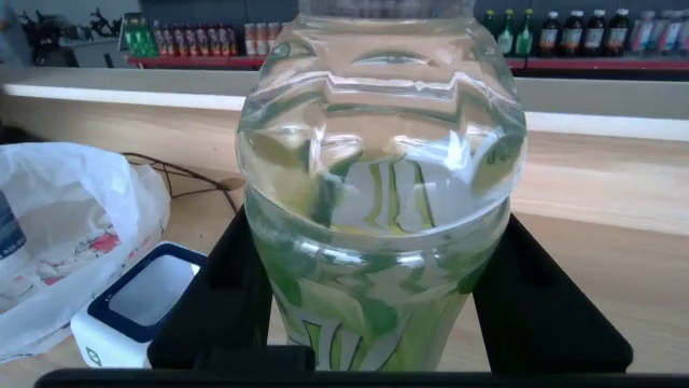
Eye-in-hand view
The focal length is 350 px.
Looking at the surface at column 268, row 31 and the surface at column 115, row 193, the camera sits closer to the surface at column 115, row 193.
From where the picture was taken, the surface at column 98, row 321 is about 0.29 m away.
The distance of the surface at column 475, row 352 from the surface at column 115, row 193 is about 0.48 m.
The real-world distance between the surface at column 616, row 210 and the surface at column 268, row 31 is approximately 1.79 m.
Comparing the surface at column 475, row 352 with the surface at column 46, row 164, the nearer to the camera is the surface at column 475, row 352.
The range from the camera to the surface at column 616, row 210 is 0.42 m.
The actual distance between the surface at column 46, row 164 and the surface at column 98, row 321 is close to 0.32 m.
